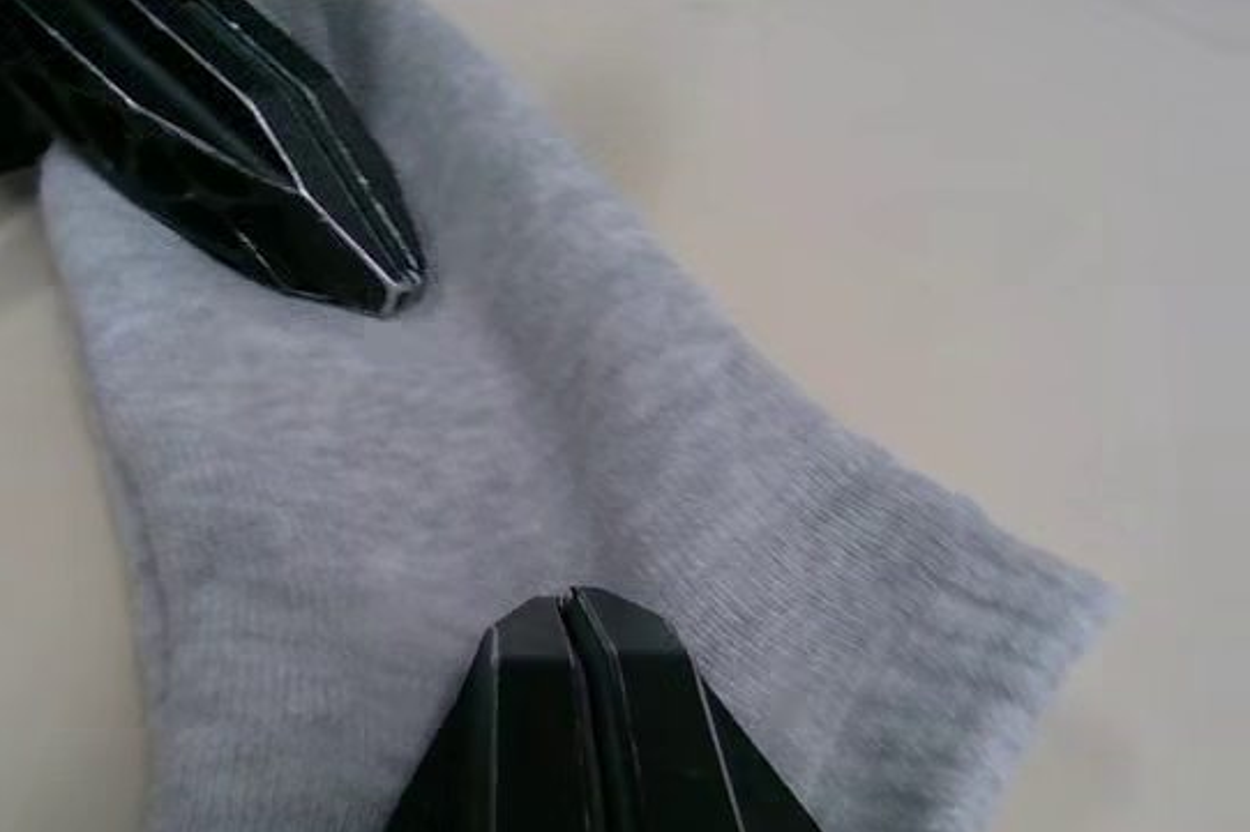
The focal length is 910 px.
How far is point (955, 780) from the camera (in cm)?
7.4
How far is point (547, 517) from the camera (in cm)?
10.2
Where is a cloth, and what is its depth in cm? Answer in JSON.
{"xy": [351, 487], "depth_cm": 10.3}
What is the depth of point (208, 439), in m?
0.10
